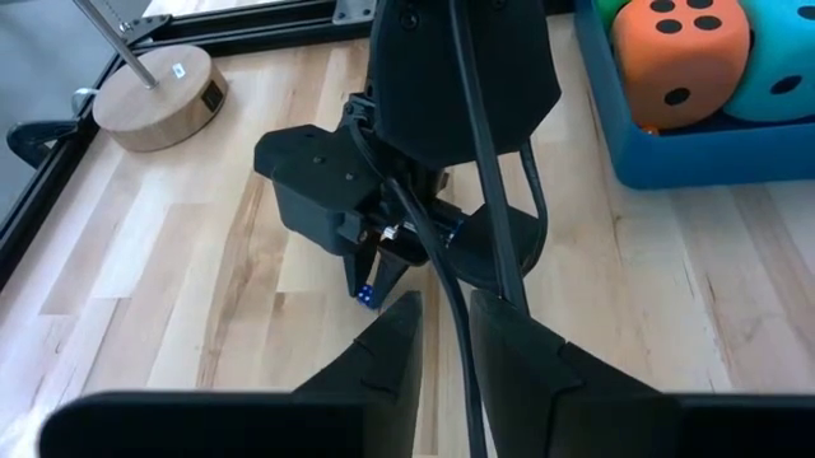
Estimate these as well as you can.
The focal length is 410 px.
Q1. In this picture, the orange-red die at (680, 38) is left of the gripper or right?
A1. right

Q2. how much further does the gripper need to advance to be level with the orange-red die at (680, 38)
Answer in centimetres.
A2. 22 centimetres

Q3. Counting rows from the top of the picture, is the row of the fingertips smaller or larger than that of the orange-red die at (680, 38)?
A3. larger

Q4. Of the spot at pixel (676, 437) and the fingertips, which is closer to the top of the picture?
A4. the fingertips

